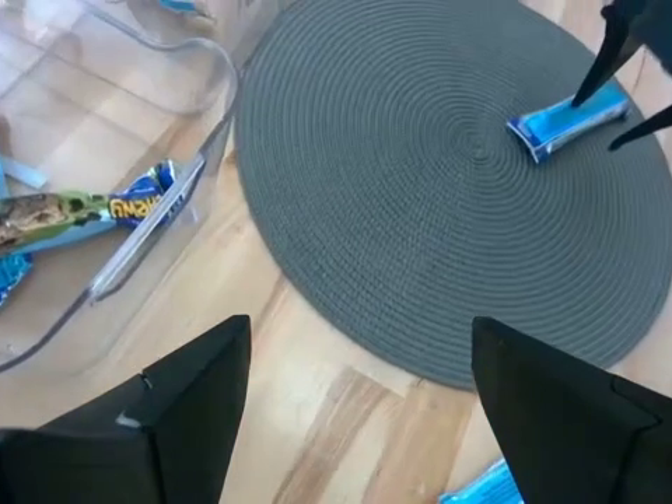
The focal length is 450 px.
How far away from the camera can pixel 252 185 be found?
0.300m

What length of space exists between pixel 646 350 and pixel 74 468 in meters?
0.389

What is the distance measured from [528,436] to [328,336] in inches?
7.86

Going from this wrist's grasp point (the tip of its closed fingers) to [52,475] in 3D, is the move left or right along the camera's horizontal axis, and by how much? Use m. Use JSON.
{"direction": "left", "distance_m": 0.032}

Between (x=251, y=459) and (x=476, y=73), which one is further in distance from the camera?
(x=476, y=73)

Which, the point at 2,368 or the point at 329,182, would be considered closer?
the point at 2,368

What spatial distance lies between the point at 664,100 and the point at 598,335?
0.883 ft

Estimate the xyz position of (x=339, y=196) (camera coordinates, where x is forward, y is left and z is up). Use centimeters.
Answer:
(31.3, -0.2, 3.8)

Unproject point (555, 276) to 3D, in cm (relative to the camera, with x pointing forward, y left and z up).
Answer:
(33.6, -16.0, -1.8)

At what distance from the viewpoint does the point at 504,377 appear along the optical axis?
0.090m

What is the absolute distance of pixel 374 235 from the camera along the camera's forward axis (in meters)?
0.309

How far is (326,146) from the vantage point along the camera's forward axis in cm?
32.5

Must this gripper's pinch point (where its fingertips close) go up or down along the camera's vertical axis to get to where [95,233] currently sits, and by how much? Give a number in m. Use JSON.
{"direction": "up", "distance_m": 0.031}

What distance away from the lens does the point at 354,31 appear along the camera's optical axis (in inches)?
14.59

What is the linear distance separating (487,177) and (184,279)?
23.6cm

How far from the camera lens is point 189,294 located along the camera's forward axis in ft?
0.871

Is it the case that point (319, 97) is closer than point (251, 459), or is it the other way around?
point (251, 459)

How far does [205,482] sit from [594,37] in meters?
0.526

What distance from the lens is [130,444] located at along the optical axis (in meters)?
0.053

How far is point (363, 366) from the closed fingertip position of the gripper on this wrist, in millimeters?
175

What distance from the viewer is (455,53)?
391 millimetres

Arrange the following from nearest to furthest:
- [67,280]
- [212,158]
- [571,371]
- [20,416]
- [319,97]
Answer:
[571,371], [20,416], [67,280], [212,158], [319,97]

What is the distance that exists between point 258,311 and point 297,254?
0.045m

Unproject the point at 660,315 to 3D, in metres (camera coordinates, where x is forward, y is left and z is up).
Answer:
(0.350, -0.246, -0.049)

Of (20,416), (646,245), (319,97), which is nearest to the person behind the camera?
(20,416)

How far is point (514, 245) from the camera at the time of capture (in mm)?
336

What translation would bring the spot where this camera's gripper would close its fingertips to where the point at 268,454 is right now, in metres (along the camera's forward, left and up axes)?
(0.137, 0.044, -0.091)
